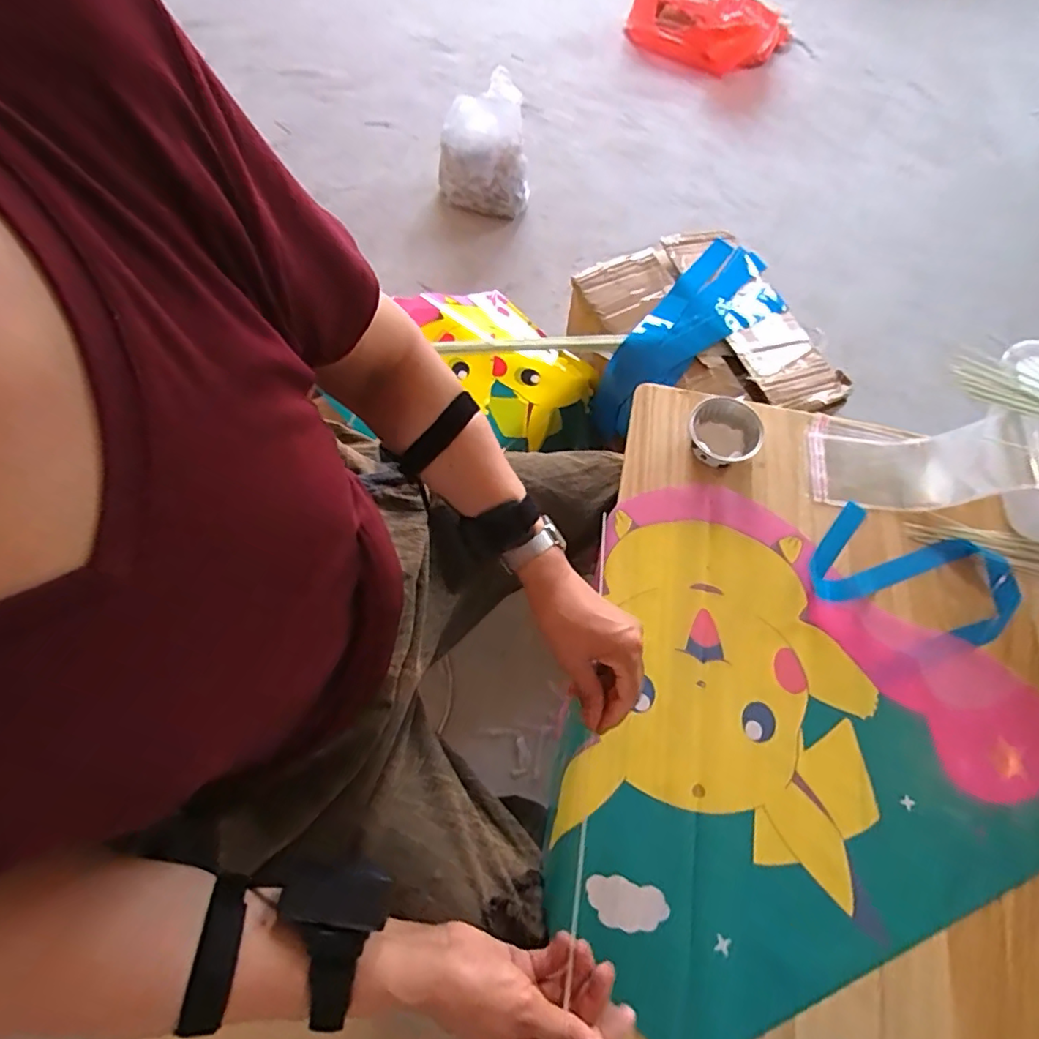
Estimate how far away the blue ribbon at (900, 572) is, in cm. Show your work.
Opposite edges: (818, 545), (1017, 610)
True span ≈ 22.5 cm
Span in the image = √((1017 - 818)² + (610 - 545)²) = 209 px
Focal length ≈ 570 px
Depth = focal length · true span / span in the image = 570 · 22.5 / 209 = 61.4 cm
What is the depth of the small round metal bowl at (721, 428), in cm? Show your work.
Opposite edges: (688, 432), (763, 432)
True span ≈ 8.7 cm
Span in the image = 763 - 688 = 75 px
Depth = focal length · true span / span in the image = 570 · 8.7 / 75 = 66.1 cm
